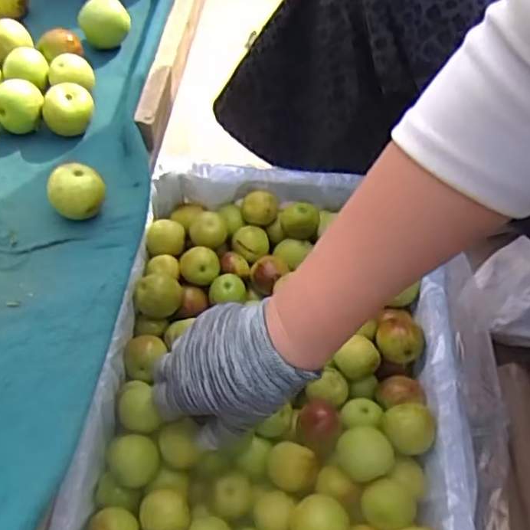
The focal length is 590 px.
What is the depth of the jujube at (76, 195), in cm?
38.0
